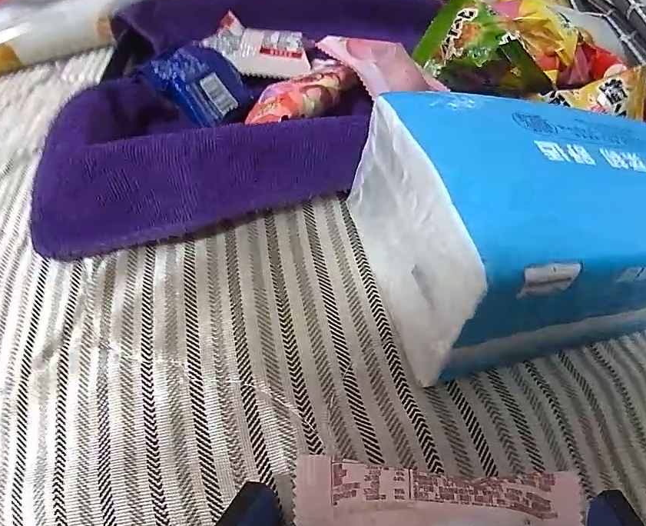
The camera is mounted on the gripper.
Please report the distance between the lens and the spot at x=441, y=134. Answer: around 13.3 centimetres
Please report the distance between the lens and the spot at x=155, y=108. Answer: around 21.4 centimetres
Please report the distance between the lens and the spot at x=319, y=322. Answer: around 15.6 centimetres
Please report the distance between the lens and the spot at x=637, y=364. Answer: around 15.1 centimetres
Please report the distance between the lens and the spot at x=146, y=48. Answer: around 26.0 centimetres
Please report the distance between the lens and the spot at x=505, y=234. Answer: around 10.8 centimetres
